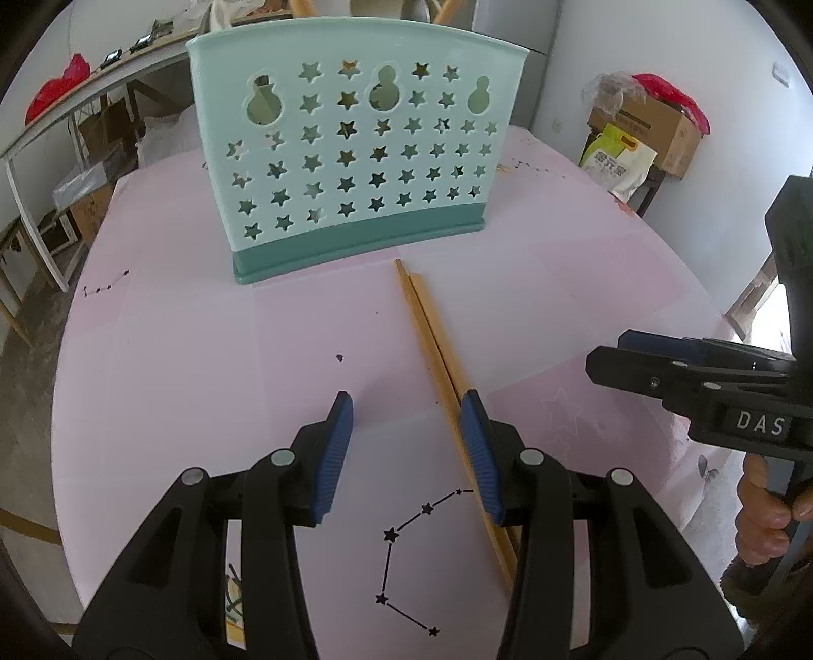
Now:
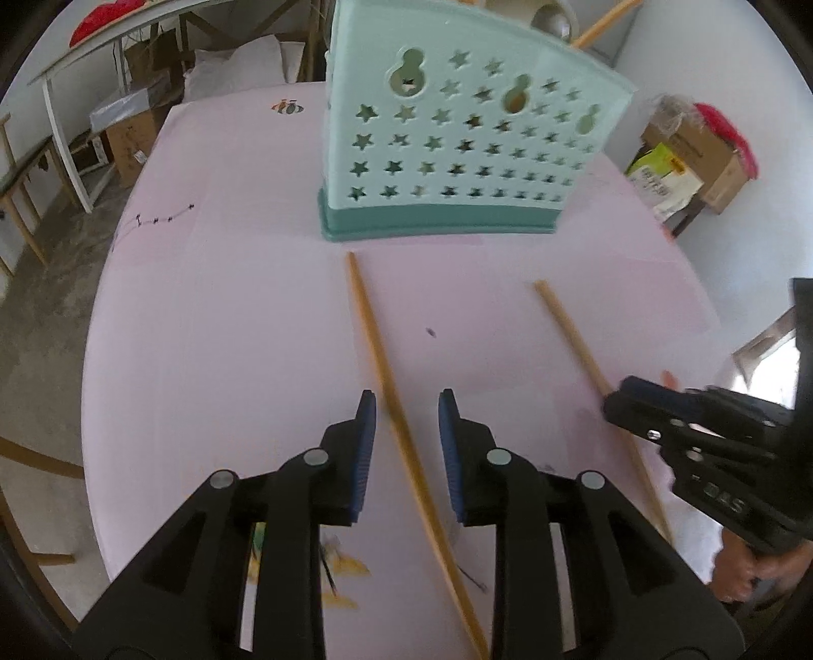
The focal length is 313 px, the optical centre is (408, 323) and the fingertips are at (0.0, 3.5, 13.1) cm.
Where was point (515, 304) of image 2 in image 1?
[453, 308]
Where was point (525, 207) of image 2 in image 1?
[440, 208]
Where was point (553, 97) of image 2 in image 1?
[428, 82]
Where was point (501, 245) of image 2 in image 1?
[423, 253]
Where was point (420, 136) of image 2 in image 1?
[296, 159]
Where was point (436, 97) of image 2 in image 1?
[298, 116]
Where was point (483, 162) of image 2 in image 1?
[373, 170]
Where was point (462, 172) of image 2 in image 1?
[353, 185]
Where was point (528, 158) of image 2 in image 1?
[424, 153]
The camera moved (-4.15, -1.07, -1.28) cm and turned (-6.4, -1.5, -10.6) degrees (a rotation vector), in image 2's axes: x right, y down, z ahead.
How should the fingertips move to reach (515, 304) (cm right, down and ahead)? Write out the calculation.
Match in image 1: (453, 308)
Lens distortion: too large to triangulate
Depth: about 18.5 cm
Right of the camera: about 6.6 cm
Down from the camera: about -1.1 cm
From the fingertips = (right, down, depth) - fingertips = (6.6, -1.1, 18.5) - (0.0, 3.5, 13.1) = (6.6, -4.6, 5.4) cm
Between the fingers? no
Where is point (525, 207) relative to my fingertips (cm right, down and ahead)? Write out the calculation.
Match in image 1: (440, 208)
Lens distortion: too large to triangulate
Depth: about 20.5 cm
Right of the camera: about 8.4 cm
Down from the camera: about -8.4 cm
From the fingertips = (right, down, depth) - fingertips = (8.4, -8.4, 20.5) - (0.0, 3.5, 13.1) = (8.4, -11.9, 7.4) cm
Between the fingers? no
